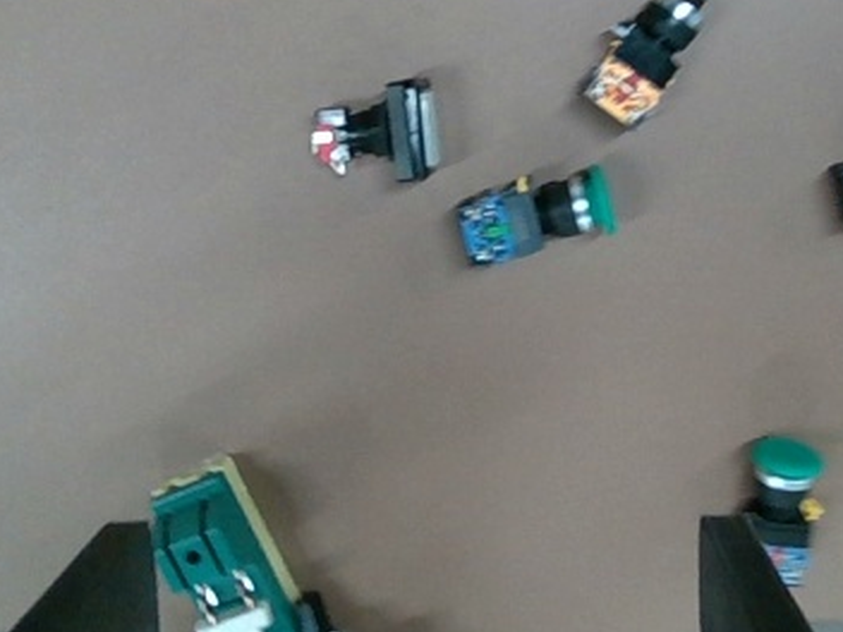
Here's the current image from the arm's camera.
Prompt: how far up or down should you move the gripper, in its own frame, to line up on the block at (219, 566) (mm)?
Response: Move 172 mm down.

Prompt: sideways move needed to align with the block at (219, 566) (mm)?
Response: 129 mm left, approximately.

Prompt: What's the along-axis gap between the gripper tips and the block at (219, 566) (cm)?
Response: Approx. 30.8 cm.

